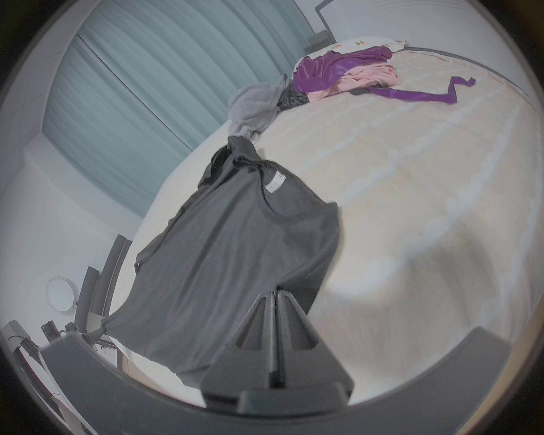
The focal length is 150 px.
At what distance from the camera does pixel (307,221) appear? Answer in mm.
I'd estimate 131 mm.
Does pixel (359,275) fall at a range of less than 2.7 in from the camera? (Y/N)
N
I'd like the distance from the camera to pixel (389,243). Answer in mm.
93 mm or so.
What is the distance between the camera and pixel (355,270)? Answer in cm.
Its depth is about 9.9 cm.
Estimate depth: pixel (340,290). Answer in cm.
That's 9.7 cm.
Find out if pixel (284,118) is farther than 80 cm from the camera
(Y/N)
N
